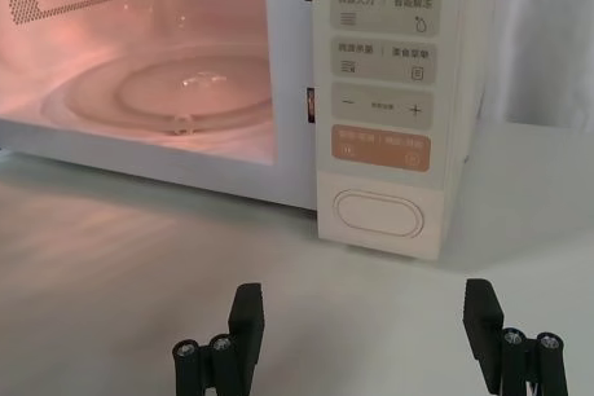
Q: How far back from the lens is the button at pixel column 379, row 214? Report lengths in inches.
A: I'd say 12.4 inches.
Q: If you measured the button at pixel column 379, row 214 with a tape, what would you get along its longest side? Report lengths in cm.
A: Roughly 5.6 centimetres.
